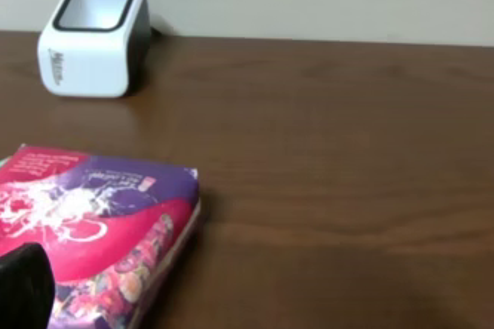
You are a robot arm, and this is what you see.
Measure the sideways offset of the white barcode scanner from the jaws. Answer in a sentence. It comes to 18.4 cm left.
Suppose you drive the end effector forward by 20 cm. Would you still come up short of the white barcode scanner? yes
